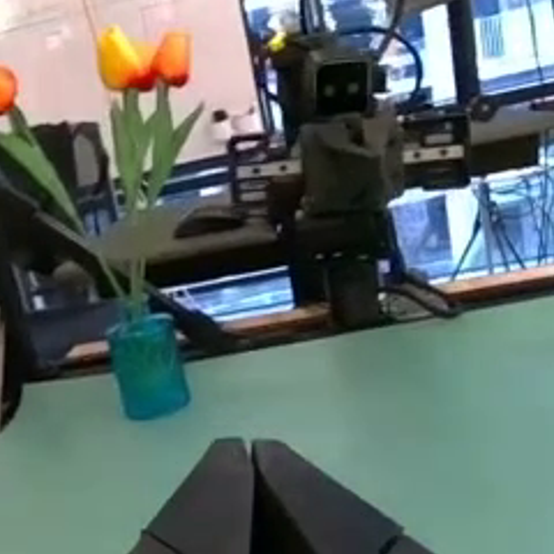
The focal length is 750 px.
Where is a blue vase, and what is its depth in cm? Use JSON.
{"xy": [146, 365], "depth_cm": 66.4}
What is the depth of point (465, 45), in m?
1.498
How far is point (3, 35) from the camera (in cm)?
322.0
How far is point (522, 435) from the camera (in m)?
0.503
